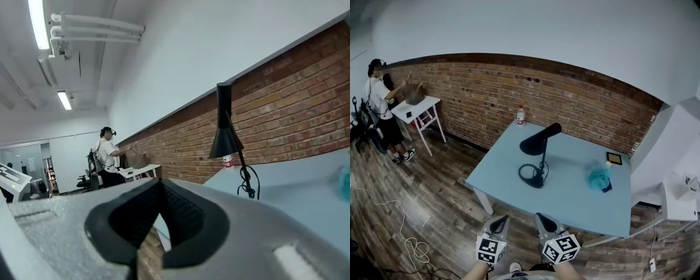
deeper of point 138,53 and the lamp at 228,139:
point 138,53
point 96,89 depth (from camera):
9.2 ft
farther object (point 245,62 | point 93,131):
point 93,131
